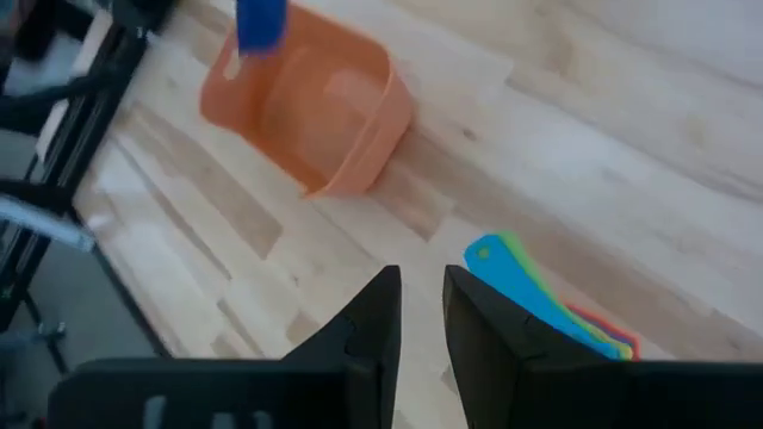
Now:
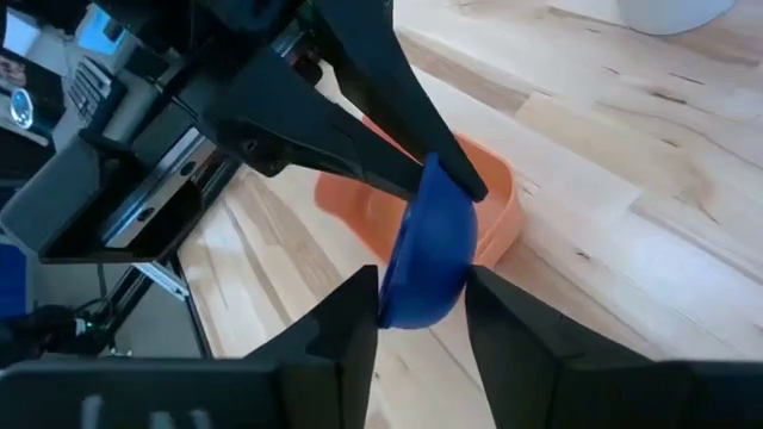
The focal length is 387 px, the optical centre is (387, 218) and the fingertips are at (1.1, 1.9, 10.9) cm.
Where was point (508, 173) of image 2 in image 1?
[385, 56]
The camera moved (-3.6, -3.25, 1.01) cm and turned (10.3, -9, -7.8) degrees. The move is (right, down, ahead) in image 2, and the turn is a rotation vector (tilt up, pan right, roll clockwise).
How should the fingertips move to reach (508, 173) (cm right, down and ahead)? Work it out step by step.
In image 1: (385, 56)
Lens distortion: small
With the camera's turn undone = (385, 56) rotated by (-10.3, 9, 7.8) degrees = (461, 136)
Parallax in x = 461 - 508 = -47 px
Pixels from centre = 461 - 387 = 74 px
Depth = (focal length · move right - pixels from centre · move ahead) / parallax = (387 · (-3.6) - 74 · 1.01) / (-47) = (-1393.2 - 74.74) / (-47) = -1467.94 / (-47) = 31.2 cm
Right of the camera = (x - centre x) · depth / focal length = (508 - 387) · 31.2 / 387 = 9.8 cm
Down from the camera = (y - centre y) · depth / focal length = (173 - 218) · 31.2 / 387 = -3.6 cm
From the fingertips = (right, down, depth) - fingertips = (9.8, -3.6, 31.2) - (1.1, 1.9, 10.9) = (8.7, -5.5, 20.3) cm
Between the fingers? no
